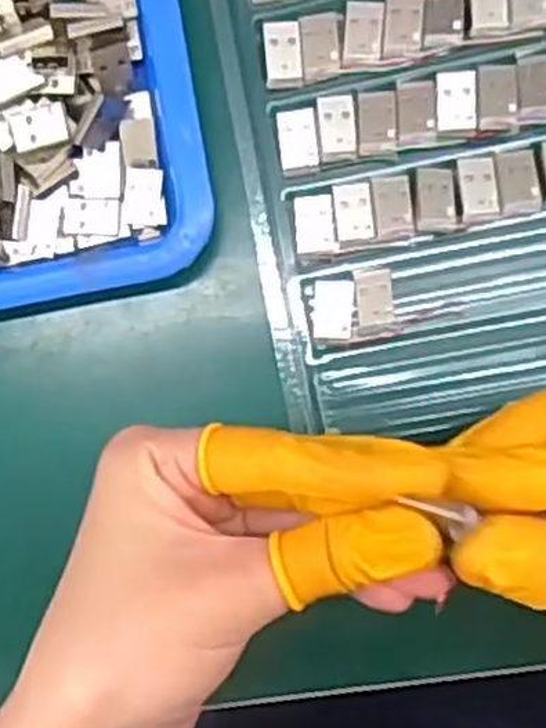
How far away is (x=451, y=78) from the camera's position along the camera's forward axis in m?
0.306

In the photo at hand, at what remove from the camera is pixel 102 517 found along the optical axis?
246 millimetres

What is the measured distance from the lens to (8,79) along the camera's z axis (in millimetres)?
291

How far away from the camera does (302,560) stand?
0.747 feet

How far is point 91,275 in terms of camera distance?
289mm

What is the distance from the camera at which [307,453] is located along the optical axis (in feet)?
0.756

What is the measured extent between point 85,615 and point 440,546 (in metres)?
0.091

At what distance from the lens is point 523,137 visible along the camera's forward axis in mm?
305

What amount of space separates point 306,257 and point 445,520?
0.116 m

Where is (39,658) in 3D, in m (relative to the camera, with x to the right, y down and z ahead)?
(-0.062, 0.079, 0.241)

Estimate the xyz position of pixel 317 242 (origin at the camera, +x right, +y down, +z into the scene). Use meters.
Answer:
(0.013, -0.039, 0.307)

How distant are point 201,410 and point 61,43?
0.417ft

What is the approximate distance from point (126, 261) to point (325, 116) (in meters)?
0.078

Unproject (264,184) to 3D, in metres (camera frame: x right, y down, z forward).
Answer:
(-0.004, -0.058, 0.309)

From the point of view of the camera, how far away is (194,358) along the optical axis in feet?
1.043

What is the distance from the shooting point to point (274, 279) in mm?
313
